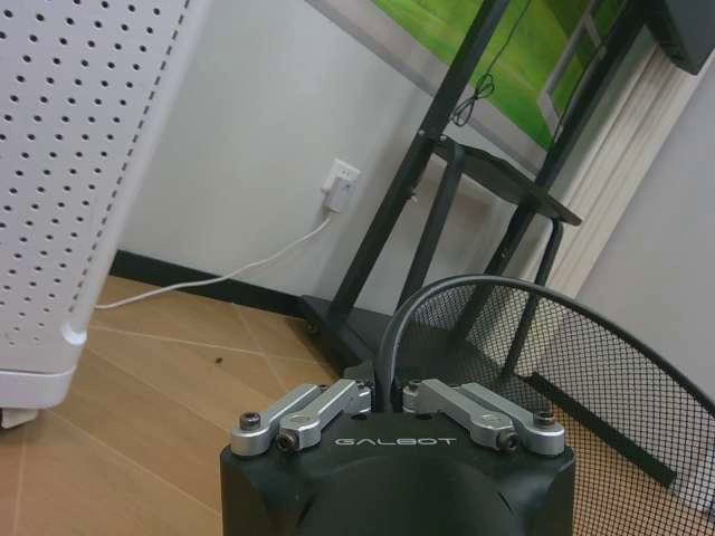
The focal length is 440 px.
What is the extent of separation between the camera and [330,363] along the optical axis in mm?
1062

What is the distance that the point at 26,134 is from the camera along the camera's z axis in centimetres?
35.2

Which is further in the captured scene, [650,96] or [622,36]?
[650,96]

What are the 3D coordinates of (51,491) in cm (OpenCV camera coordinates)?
(-30.8, 21.9, 43.9)

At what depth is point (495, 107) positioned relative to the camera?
128.1cm

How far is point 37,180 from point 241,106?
62.5cm

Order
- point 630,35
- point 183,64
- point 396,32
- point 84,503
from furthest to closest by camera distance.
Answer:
point 630,35
point 396,32
point 84,503
point 183,64

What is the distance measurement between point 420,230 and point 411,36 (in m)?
0.53

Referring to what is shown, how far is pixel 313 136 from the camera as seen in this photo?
1.04 metres

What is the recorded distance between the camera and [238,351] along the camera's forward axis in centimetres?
89.7

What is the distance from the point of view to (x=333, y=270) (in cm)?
123.3

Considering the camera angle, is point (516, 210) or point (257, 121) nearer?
point (257, 121)

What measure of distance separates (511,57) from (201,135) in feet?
2.90

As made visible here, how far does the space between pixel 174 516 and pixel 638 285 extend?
1617 mm

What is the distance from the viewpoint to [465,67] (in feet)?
3.29

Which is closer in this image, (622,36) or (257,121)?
(257,121)

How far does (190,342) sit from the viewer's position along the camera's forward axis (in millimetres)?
838

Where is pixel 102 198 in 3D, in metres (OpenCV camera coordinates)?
(-0.235, -0.070, 0.400)

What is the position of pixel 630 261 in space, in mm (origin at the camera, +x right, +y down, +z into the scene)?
(984, -45, 1579)

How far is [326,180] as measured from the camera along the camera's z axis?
1101 millimetres

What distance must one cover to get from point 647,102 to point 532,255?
61.1 centimetres

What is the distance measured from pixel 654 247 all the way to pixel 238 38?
1.49m

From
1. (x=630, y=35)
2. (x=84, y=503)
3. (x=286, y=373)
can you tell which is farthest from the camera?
(x=630, y=35)
